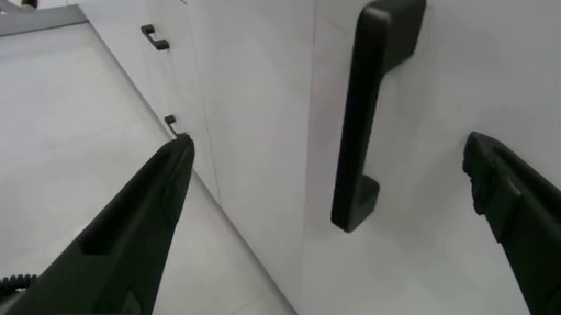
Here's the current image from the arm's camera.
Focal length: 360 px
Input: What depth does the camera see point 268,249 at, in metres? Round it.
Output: 0.61 m or so.
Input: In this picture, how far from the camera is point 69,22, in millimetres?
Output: I'd say 1812 mm.
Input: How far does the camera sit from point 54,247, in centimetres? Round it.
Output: 90 cm.
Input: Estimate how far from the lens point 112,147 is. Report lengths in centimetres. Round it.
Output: Depth: 114 cm.
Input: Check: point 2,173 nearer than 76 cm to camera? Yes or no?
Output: No
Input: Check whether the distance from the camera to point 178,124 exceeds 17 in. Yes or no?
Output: Yes
